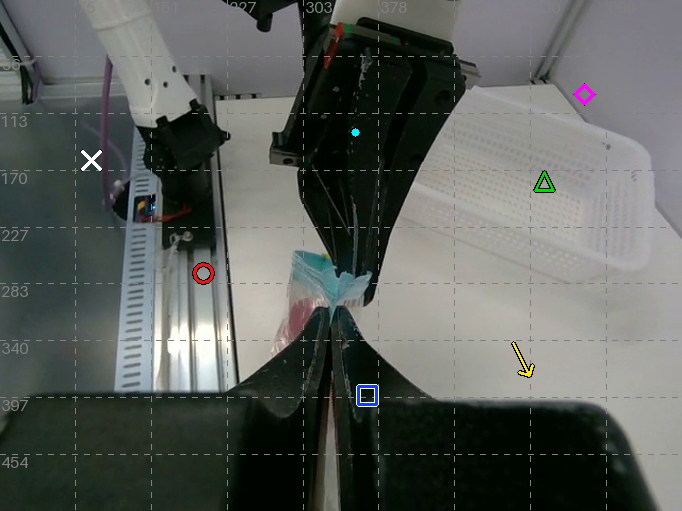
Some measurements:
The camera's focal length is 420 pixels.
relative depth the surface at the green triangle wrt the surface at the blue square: 616 mm
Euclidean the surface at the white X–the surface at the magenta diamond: 916 mm
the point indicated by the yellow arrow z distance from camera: 503 mm
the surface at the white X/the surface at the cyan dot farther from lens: The surface at the white X
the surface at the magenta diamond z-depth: 834 mm
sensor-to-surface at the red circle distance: 538 mm
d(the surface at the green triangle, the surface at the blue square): 717 mm
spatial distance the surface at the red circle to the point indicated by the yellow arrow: 426 mm
